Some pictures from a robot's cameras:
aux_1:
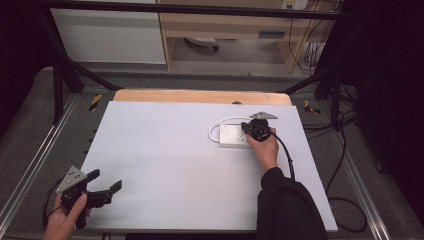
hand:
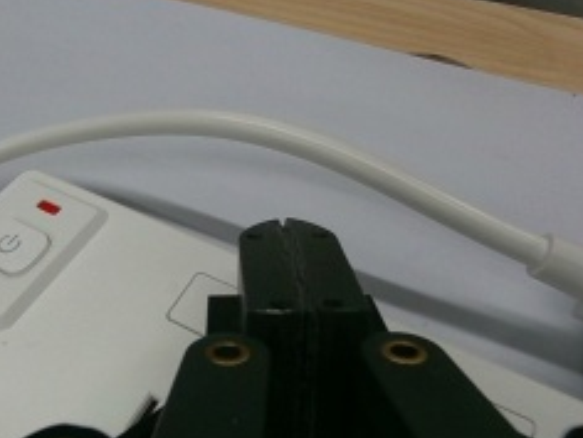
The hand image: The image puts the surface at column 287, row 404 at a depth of 7.9 cm.
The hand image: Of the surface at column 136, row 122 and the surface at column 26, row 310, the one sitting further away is the surface at column 136, row 122.
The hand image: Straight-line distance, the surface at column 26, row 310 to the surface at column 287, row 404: 6.7 cm.
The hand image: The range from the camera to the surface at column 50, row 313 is 11.2 cm.
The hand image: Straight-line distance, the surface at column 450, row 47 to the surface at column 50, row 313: 22.9 cm.
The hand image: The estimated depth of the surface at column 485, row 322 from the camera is 14.6 cm.
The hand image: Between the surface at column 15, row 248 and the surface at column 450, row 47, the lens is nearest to the surface at column 15, row 248.
